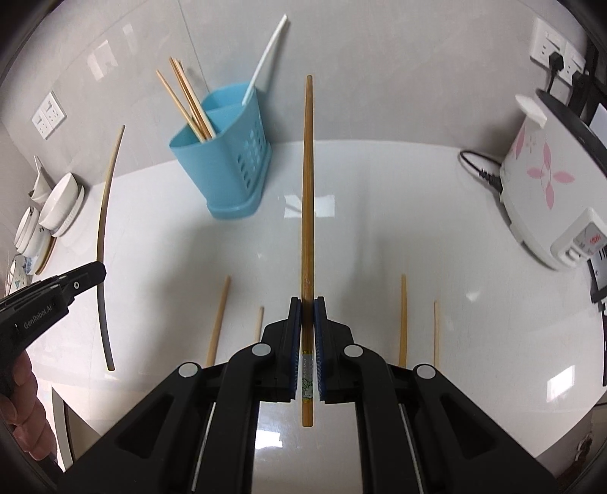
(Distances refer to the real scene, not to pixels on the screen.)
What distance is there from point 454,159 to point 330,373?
1.310 feet

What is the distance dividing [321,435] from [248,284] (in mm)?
183

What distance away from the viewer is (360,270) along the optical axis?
25.3cm

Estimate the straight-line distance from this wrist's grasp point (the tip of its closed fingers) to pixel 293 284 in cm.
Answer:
12.6

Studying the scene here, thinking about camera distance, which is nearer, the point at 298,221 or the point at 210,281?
the point at 210,281

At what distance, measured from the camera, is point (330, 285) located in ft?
0.82

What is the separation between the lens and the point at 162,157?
15.12 inches

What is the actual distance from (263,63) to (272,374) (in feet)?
1.05

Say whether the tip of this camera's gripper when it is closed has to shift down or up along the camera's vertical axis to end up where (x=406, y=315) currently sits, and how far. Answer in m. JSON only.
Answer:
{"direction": "down", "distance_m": 0.035}

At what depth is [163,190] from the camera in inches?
14.14

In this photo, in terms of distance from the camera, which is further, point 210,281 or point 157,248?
point 157,248

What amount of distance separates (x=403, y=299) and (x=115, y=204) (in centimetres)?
55.2

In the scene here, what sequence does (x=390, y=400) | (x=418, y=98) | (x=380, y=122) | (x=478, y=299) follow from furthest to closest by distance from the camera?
1. (x=380, y=122)
2. (x=418, y=98)
3. (x=478, y=299)
4. (x=390, y=400)

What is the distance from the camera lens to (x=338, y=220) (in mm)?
287

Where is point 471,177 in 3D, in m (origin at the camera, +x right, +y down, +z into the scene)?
(0.267, -0.114, 0.303)

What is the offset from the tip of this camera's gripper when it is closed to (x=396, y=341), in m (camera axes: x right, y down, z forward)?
(0.088, 0.058, 0.083)

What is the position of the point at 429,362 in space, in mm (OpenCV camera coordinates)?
(124, 118, 195)

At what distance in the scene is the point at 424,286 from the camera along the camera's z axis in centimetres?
23.5

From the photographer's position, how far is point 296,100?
0.967 ft

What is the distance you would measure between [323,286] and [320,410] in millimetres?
132

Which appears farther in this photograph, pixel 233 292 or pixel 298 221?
pixel 298 221

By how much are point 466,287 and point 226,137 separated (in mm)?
310

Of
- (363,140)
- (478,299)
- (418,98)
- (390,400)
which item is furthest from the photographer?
(363,140)

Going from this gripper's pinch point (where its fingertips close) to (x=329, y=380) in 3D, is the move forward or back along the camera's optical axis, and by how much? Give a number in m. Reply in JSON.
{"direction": "back", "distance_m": 0.060}

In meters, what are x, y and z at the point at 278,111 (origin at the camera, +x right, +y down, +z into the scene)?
(-0.046, -0.207, 0.313)

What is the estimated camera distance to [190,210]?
32.4 centimetres

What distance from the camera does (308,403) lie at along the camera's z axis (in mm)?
113
